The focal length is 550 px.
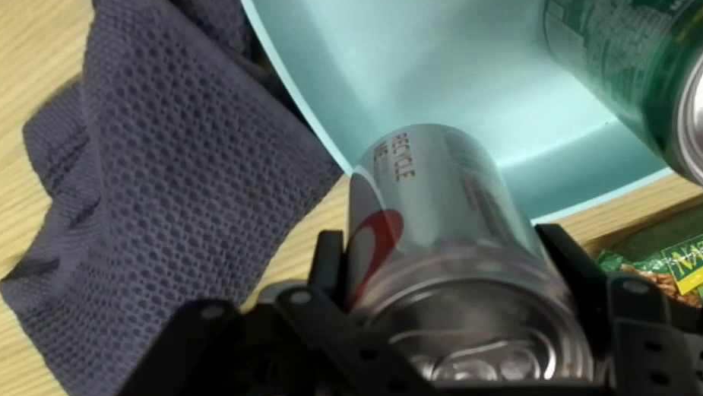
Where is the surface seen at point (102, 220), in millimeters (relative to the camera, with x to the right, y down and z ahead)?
(-100, 9, 221)

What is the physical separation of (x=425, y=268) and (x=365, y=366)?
3.8 cm

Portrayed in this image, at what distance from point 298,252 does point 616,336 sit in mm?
199

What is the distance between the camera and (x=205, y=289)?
22.8 centimetres

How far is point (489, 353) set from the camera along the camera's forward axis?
12.4 centimetres

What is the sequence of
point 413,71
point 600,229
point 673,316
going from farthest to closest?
point 600,229
point 413,71
point 673,316

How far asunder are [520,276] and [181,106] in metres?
0.144

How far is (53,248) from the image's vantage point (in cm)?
27.7

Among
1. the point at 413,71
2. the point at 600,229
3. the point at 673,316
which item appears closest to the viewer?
the point at 673,316

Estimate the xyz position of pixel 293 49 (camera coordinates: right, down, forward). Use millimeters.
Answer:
(-22, -57, 211)

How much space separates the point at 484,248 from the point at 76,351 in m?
0.199

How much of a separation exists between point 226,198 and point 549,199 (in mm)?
133

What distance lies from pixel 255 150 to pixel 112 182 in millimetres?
55

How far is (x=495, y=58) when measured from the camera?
0.226 m

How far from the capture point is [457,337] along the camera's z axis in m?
0.124

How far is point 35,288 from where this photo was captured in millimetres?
271

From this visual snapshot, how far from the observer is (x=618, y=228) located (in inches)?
10.55

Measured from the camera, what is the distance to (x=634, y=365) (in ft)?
0.291

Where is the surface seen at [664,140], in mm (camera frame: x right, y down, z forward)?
(72, -13, 130)

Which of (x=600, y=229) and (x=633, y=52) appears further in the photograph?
(x=600, y=229)

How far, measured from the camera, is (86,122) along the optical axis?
0.214 metres

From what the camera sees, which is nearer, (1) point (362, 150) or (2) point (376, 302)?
(2) point (376, 302)
